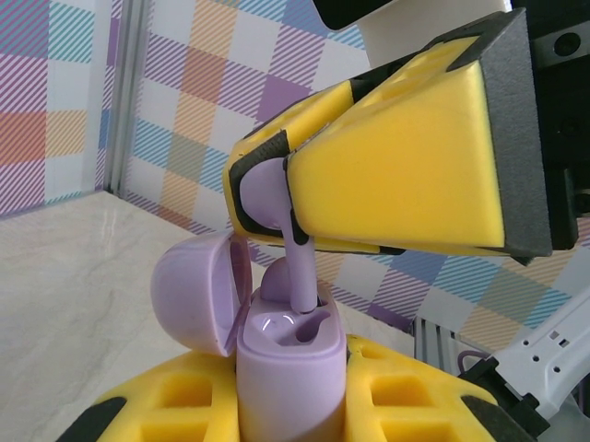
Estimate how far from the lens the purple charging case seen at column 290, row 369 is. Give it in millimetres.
Around 57 millimetres
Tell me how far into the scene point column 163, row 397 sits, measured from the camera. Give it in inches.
Around 2.5 inches
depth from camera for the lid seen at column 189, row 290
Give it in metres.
Around 0.061 metres
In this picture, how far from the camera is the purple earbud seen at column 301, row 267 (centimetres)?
Around 7.3 centimetres
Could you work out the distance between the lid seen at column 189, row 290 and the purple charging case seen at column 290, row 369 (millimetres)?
Around 21 millimetres
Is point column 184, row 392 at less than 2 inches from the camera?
No
